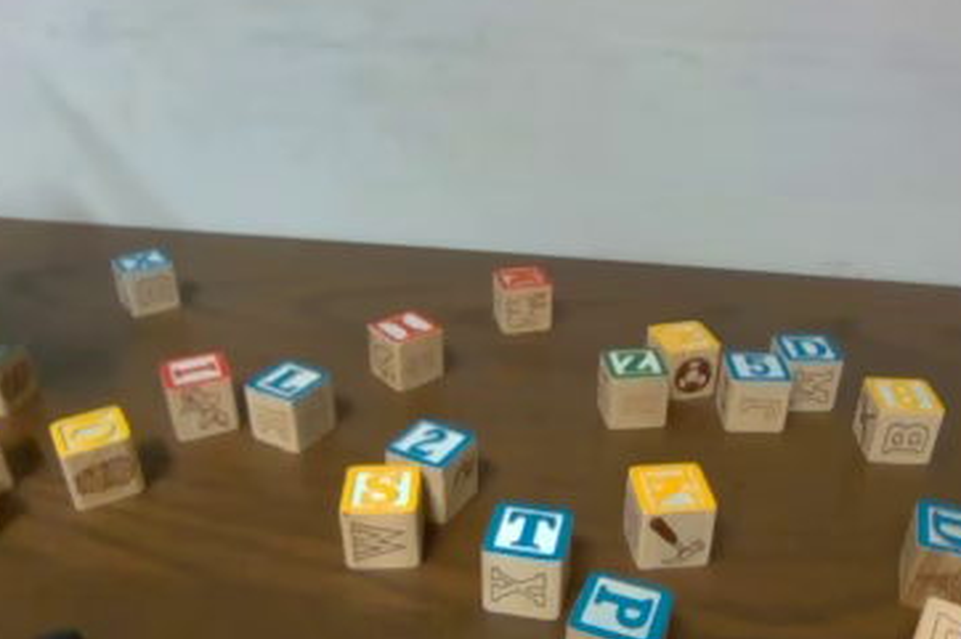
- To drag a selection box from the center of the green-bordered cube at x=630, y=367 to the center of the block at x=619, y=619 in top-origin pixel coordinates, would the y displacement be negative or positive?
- positive
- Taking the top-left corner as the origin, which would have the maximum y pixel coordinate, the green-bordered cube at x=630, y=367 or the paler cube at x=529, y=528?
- the paler cube
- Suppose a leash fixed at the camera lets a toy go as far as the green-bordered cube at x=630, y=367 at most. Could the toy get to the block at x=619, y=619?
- yes
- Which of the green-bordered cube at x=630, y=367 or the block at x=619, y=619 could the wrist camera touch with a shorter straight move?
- the block
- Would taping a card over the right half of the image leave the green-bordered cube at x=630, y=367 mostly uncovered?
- no
